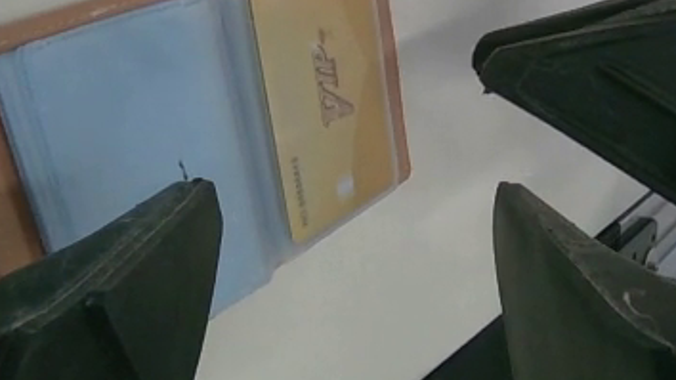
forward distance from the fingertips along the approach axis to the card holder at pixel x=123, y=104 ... 4.3 cm
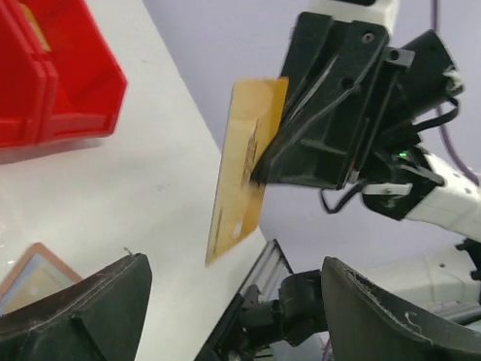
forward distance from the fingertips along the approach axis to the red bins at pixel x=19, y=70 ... 20.8 cm
